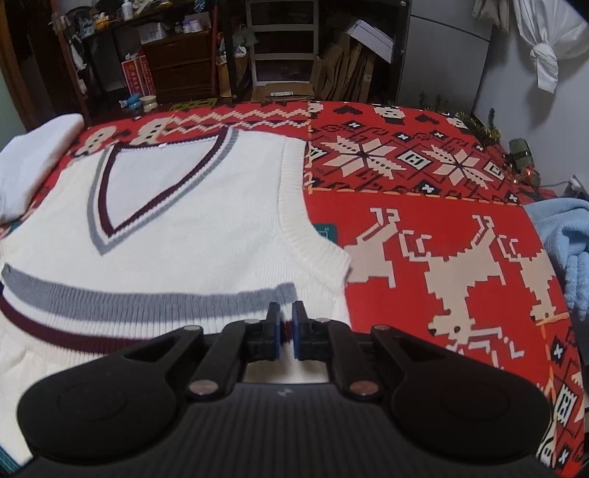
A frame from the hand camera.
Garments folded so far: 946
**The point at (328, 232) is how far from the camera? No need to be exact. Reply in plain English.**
The z-distance from the camera to the point at (328, 232) is 9 inches.

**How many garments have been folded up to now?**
So far, 946 garments have been folded.

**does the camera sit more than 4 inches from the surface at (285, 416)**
No

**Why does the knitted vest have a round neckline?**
It doesn't; it's a V-neck

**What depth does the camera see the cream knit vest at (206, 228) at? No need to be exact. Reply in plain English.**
From the look of it, the cream knit vest at (206, 228) is 9 inches from the camera.

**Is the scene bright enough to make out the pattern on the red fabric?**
Yes, it's clearly lit

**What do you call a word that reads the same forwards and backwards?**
A word like that is called a palindrome.

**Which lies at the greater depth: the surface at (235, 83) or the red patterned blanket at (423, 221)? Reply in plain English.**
Between the surface at (235, 83) and the red patterned blanket at (423, 221), the one lying at greater depth is the surface at (235, 83).

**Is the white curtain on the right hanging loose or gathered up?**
The white curtain is gathered up and tied.

